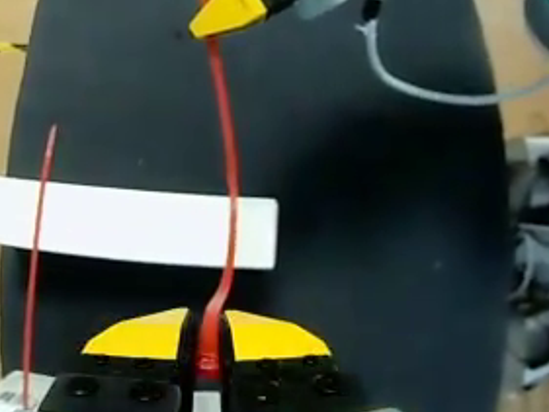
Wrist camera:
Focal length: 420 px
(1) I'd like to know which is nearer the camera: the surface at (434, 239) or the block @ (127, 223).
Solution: block @ (127, 223)
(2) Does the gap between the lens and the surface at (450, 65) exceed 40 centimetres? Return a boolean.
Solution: True
